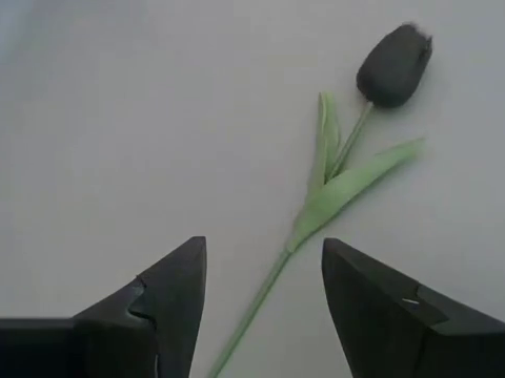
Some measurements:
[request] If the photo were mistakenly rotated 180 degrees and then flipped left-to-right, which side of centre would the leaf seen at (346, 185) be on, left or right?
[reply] right
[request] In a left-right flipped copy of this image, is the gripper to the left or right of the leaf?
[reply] right
